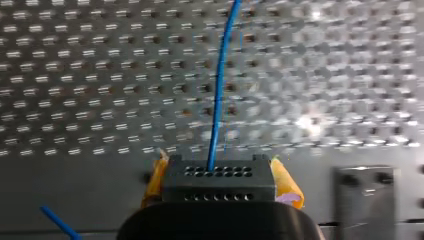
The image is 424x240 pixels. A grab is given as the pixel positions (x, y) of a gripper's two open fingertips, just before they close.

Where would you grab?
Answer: [[185, 96], [247, 90]]

